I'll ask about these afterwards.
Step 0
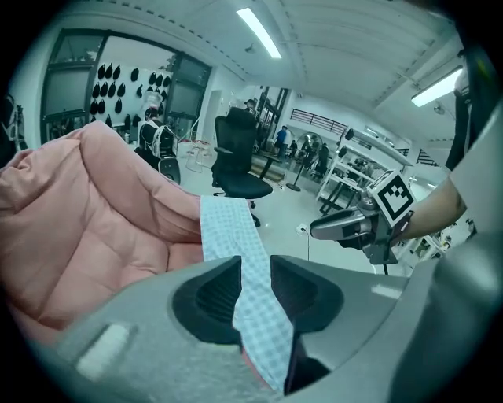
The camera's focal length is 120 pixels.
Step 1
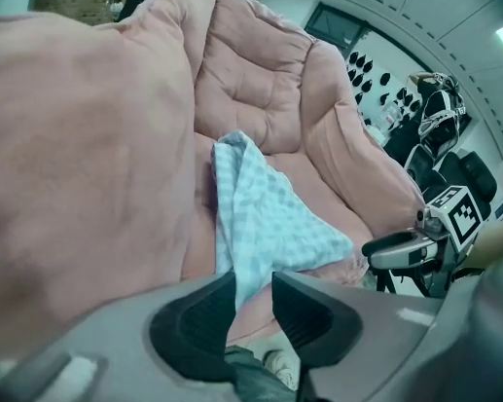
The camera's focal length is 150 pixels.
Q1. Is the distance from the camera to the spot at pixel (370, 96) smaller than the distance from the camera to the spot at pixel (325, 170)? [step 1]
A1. Nope.

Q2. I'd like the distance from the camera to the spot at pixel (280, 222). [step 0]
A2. The depth is 1.48 m.

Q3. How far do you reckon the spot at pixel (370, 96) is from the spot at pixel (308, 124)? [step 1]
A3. About 2.85 m.

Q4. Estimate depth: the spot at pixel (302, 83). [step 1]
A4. I'd estimate 0.42 m.

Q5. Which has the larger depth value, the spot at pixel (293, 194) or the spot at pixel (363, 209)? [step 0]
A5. That would be the spot at pixel (293, 194).

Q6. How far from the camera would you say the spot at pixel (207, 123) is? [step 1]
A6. The spot at pixel (207, 123) sits about 0.31 m away.

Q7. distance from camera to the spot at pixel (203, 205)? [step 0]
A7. The depth is 0.42 m.

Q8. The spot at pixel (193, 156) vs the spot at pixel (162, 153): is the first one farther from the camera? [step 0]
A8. Yep.

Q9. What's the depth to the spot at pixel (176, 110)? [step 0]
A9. Somewhere near 2.07 m.

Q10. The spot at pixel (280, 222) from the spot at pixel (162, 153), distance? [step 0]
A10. My estimate is 1.78 m.

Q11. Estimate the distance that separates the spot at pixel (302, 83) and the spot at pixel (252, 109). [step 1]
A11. Looks like 0.23 m.

